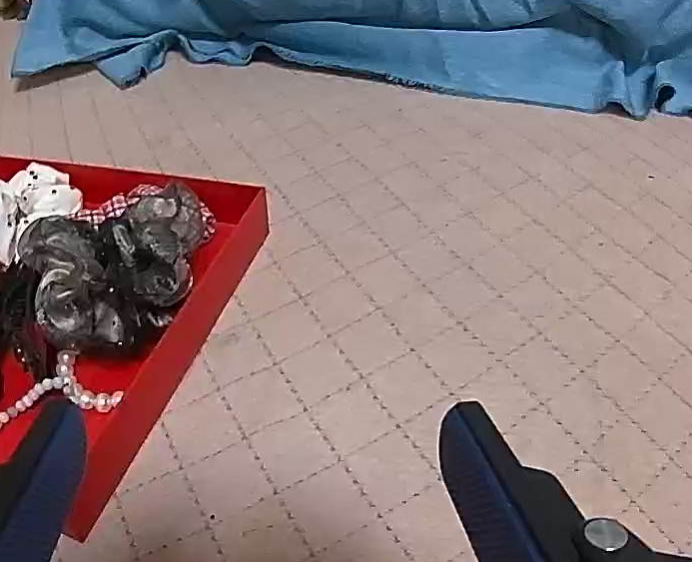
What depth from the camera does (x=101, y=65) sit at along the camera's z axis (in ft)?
1.975

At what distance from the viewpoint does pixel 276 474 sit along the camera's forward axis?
0.265 m

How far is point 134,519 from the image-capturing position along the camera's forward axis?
243 mm

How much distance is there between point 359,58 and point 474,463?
0.551 m

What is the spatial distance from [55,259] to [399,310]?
19.0 cm

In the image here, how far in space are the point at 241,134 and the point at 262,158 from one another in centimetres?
4.6

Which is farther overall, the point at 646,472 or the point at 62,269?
the point at 62,269

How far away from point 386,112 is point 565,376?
301mm

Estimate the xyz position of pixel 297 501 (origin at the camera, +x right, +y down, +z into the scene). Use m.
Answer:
(-0.019, 0.096, 0.254)

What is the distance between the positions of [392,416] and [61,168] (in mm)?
297

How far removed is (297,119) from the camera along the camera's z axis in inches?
20.25

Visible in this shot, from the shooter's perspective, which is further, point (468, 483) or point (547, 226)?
point (547, 226)

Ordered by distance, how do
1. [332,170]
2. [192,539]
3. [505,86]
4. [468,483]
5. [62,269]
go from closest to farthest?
[468,483] < [192,539] < [62,269] < [332,170] < [505,86]

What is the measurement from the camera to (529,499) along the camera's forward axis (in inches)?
3.39

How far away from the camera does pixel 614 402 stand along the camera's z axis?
29.0 centimetres

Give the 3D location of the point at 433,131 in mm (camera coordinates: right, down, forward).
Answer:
(74, -122, 492)

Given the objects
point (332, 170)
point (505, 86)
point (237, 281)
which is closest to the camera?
point (237, 281)

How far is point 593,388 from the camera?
298 millimetres

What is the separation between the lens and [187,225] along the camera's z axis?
0.313m

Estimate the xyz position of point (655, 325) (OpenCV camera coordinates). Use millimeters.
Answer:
(183, 28, 327)

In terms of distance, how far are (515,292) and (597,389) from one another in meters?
0.081

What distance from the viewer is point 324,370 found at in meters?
0.313
